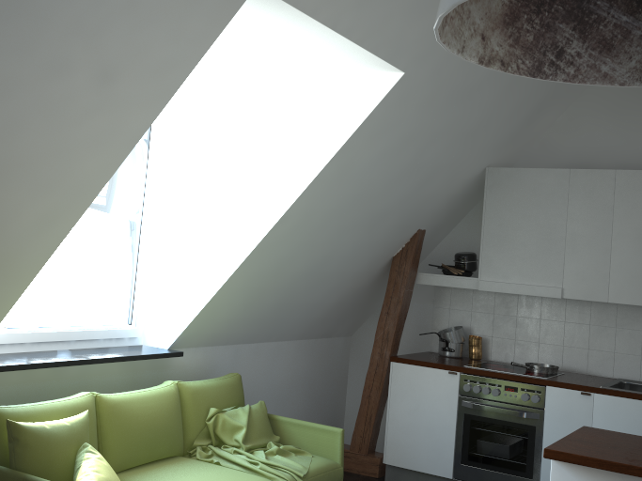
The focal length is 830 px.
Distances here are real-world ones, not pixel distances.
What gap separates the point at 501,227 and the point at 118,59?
3.84 meters

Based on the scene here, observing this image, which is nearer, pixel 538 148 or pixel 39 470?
pixel 39 470

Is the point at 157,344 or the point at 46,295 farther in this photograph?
the point at 46,295

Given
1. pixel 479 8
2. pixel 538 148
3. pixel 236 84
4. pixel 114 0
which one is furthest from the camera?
pixel 538 148

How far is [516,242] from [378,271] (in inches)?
41.0

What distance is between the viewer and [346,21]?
3.68 meters

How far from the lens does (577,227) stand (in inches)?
232

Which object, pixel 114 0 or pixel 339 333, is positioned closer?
pixel 114 0

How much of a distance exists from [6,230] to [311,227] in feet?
7.14

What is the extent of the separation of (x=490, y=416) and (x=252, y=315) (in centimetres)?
178

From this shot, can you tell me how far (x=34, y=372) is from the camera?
4.11 metres

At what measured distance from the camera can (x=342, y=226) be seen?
17.6 ft

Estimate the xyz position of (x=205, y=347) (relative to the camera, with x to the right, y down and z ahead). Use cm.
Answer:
(-74, 68, 535)

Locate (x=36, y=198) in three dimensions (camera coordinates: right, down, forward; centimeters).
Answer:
(-112, -16, 321)

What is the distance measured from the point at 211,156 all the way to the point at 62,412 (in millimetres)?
1808

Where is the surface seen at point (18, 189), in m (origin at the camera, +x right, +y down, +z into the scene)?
(-1.15, -0.19, 3.10)

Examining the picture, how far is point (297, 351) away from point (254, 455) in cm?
175

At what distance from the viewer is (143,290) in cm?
507

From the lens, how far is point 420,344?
688 centimetres

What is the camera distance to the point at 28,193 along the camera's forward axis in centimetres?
316

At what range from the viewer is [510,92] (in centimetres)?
549

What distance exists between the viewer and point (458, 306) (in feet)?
22.1

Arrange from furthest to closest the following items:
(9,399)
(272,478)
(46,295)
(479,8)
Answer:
(46,295) > (272,478) > (9,399) > (479,8)
